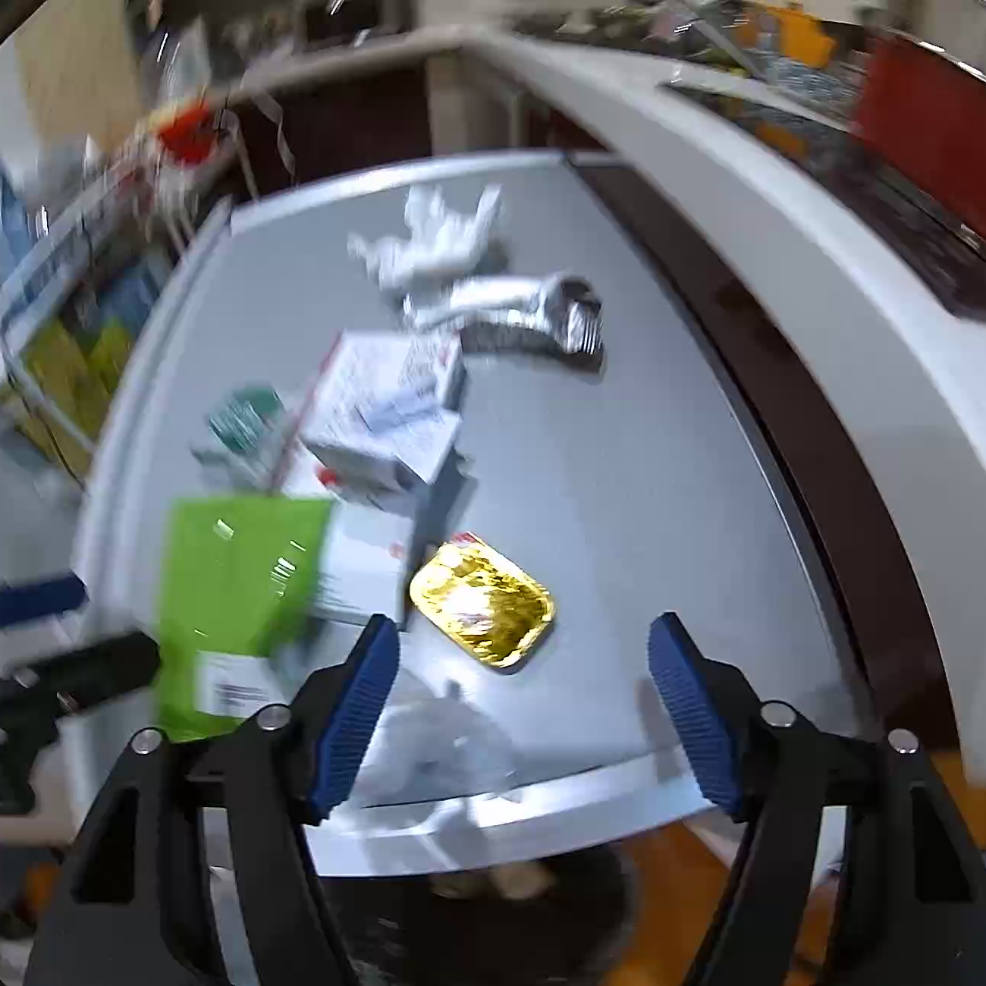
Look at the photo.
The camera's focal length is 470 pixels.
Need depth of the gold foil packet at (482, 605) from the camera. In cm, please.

16.8 cm

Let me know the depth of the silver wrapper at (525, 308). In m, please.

0.230 m

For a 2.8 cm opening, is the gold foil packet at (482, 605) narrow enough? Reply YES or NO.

NO

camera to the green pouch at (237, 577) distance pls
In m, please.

0.159 m

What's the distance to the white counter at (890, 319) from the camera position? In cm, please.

9.9 cm

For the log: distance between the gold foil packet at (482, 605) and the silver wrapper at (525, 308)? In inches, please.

6.1 in

